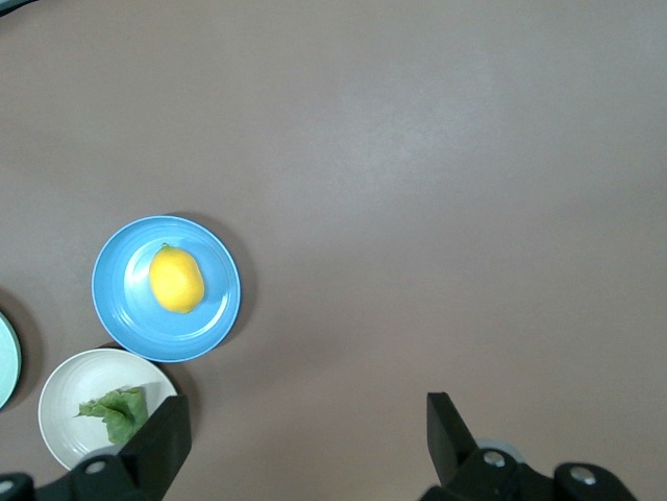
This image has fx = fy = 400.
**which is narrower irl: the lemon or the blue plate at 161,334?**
lemon

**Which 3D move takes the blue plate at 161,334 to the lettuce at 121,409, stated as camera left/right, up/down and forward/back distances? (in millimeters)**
left: 57, down: 106, forward: 1

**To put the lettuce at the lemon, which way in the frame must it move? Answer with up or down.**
up

